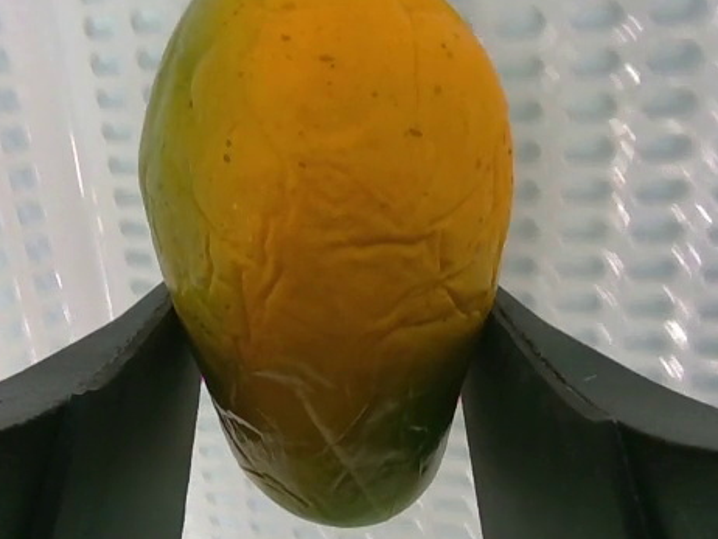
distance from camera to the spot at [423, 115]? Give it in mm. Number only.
90
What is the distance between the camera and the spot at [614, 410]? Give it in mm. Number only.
75
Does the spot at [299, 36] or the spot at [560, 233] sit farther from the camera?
spot at [560, 233]
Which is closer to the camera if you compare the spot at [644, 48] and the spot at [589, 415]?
spot at [589, 415]
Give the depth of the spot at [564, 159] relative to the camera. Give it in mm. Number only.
162
